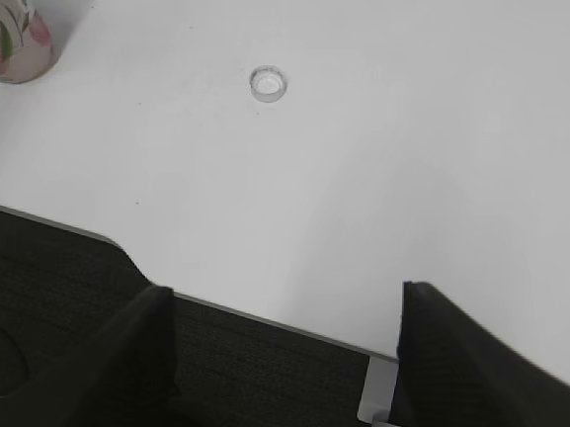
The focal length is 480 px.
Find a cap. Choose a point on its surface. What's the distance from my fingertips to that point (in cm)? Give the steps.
Where the fingertips would meet: at (290, 320), depth ≈ 12.1 cm
Cap: at (270, 83), depth ≈ 41.2 cm
Forward = object depth − fingertip depth = 41.2 − 12.1 = 29.1 cm
Right of the fingertips ≈ -2.0 cm
Down from the fingertips ≈ -14.1 cm
Straight-line distance = √(forward² + right² + down²) = √(29.1² + (-2.0)² + (-14.1)²) = 32.4 cm
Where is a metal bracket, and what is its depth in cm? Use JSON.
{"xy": [380, 403], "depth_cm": 93.3}
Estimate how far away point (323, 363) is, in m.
1.02
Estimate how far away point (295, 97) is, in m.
0.41
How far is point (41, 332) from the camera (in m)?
1.05
